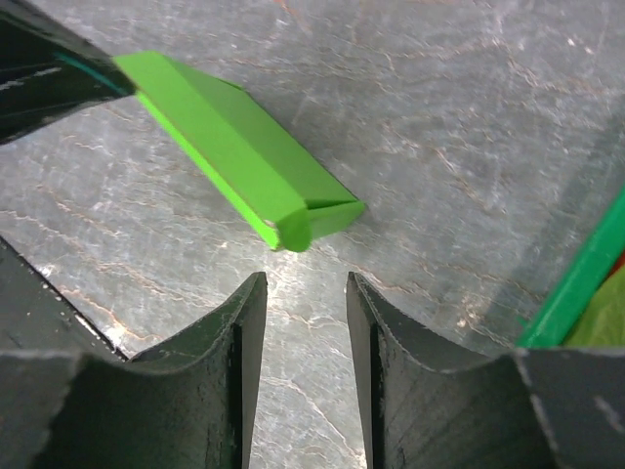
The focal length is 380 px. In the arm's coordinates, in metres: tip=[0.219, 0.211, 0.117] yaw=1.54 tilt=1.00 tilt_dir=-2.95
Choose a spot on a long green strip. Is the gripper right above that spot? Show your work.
Long green strip: pixel (564, 305)
Where the gripper would land: (358, 275)
Error right in the image ≈ 0.098 m
Error up in the image ≈ -0.011 m
Image right, in the arm's axes = (cos(yaw), sin(yaw)) = (cos(1.54), sin(1.54)) = (0.031, 1.000)
Image up, in the arm's axes = (-sin(yaw), cos(yaw)) = (-1.000, 0.031)
Move = error right × image right + error up × image up = 0.098 × (0.031, 1.000) + (-0.011) × (-1.000, 0.031) = (0.014, 0.098) m
New position = tip + move = (0.219, 0.211) + (0.014, 0.098) = (0.233, 0.309) m
Length of the move = √(0.014² + 0.098²) = 0.099 m
Lined up (within 0.02 m)? 0.099 ≥ 0.02, so no
